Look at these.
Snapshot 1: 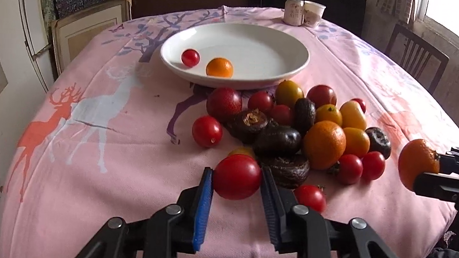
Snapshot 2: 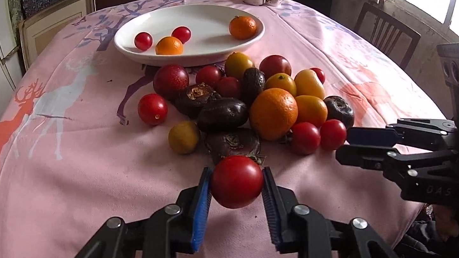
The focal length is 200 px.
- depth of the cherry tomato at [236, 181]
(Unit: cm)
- 10.1 centimetres.
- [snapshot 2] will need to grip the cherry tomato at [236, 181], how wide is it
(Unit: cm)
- 3.0 centimetres.
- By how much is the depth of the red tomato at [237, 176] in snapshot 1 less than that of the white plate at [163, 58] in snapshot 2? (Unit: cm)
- 9.7 centimetres.
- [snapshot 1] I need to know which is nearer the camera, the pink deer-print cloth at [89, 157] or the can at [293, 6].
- The pink deer-print cloth.
